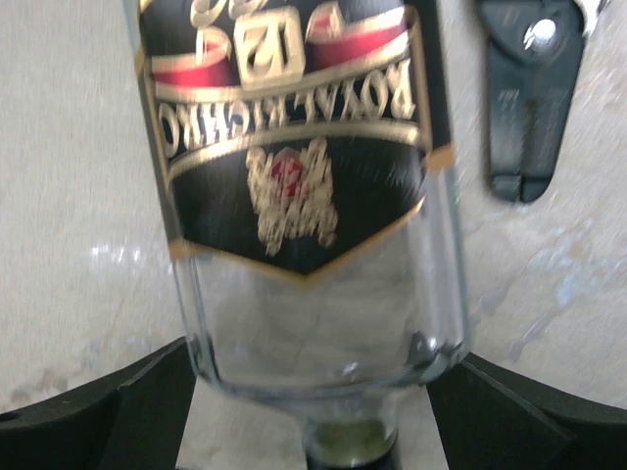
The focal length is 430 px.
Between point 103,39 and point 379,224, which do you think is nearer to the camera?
point 379,224

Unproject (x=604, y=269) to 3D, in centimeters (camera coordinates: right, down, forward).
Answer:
(10.0, 1.2, 14.4)

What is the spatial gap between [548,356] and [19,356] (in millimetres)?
211

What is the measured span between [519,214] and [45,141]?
0.565 feet

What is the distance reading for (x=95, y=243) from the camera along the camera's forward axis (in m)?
0.16

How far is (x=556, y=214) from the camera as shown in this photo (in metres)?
0.14

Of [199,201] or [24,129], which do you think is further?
[24,129]

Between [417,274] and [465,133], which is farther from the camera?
[465,133]

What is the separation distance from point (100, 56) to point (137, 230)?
0.205ft

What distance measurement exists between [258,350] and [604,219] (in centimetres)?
12.4

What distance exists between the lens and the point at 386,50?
79mm

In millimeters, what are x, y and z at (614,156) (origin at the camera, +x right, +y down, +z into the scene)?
(98, -26, 136)

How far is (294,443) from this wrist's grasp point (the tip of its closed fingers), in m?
0.05

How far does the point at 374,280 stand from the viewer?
0.09 m

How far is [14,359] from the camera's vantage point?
0.586 feet

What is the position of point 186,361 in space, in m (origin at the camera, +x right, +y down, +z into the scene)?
(-0.040, 0.040, 0.133)

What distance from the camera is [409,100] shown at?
0.08 m

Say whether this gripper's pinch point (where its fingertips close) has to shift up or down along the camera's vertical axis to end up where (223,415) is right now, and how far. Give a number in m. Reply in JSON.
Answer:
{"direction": "down", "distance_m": 0.036}

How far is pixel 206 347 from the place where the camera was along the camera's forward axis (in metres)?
0.09

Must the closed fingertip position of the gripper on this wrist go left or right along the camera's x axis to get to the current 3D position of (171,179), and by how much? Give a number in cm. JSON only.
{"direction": "left", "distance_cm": 2.8}

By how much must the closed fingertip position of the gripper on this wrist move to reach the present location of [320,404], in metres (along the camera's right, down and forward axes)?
(0.003, 0.000, -0.050)

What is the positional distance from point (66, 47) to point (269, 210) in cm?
11.9

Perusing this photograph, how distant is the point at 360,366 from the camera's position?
9.1cm

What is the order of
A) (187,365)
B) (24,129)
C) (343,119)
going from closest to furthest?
(343,119)
(187,365)
(24,129)

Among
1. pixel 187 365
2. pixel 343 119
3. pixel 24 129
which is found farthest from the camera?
pixel 24 129

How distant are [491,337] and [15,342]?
19.1cm

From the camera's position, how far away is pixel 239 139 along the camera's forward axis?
83mm
